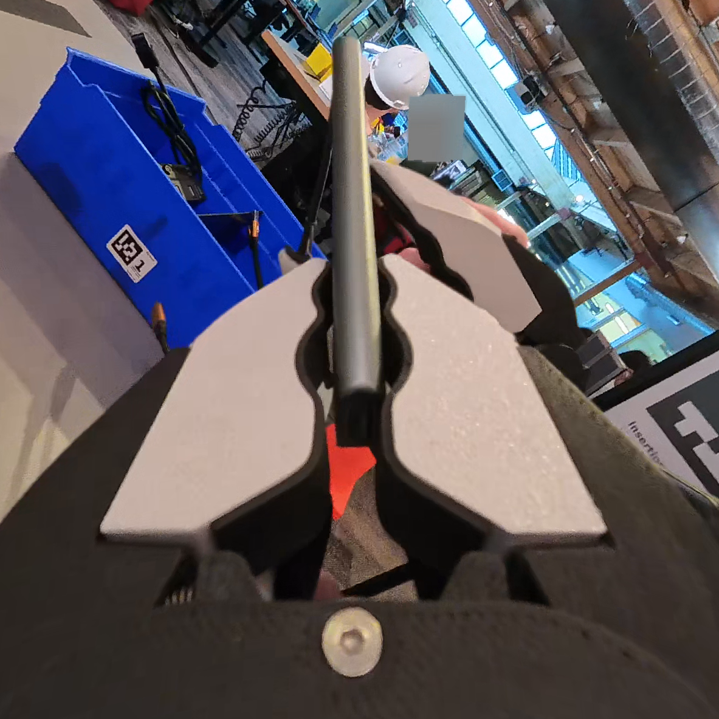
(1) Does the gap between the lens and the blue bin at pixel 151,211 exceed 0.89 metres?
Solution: No
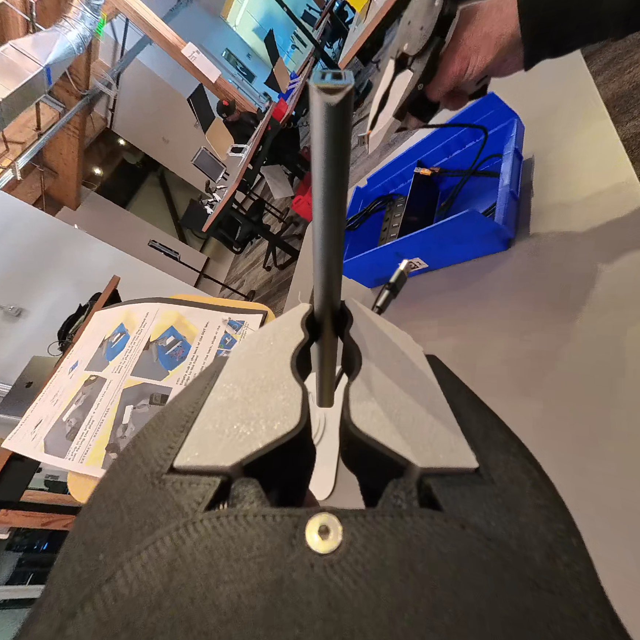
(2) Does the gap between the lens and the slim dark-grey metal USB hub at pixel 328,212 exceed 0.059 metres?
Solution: Yes
